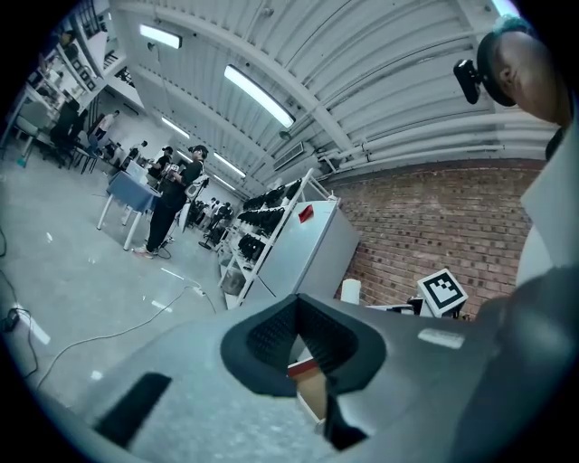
Prompt: Does the spot at <201, 137> or the spot at <256, 132> sit farther from the camera?
Response: The spot at <201, 137>.

Prompt: How far from the camera would you say the spot at <237, 164> is in metres?
Response: Roughly 4.21 m.

Prompt: How far would I have to move to get from the spot at <237, 164> to the spot at <316, 118> in a straight line in metres?
Response: Roughly 3.52 m.

Prompt: Which one is closer to the lens, the spot at <316, 118> or the spot at <228, 117>, in this image?
Response: The spot at <316, 118>.

Prompt: Guess how far the spot at <254, 178> is from the lens. Report lengths in metres.
Response: Roughly 4.65 m.

Prompt: Could you estimate how far the spot at <355, 177> is from the camera in metres?
Response: Roughly 1.94 m.

